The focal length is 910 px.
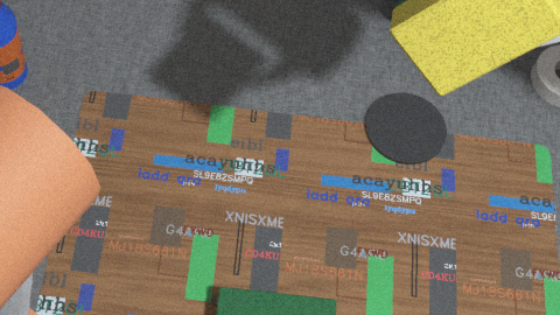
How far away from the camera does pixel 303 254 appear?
895 mm

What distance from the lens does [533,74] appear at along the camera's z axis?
3.339 feet

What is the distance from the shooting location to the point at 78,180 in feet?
1.19

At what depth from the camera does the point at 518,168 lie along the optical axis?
3.173 feet

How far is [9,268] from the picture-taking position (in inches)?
13.64

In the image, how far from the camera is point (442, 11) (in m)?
0.57

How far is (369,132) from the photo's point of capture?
96.5 cm

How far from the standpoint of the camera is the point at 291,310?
0.84 meters
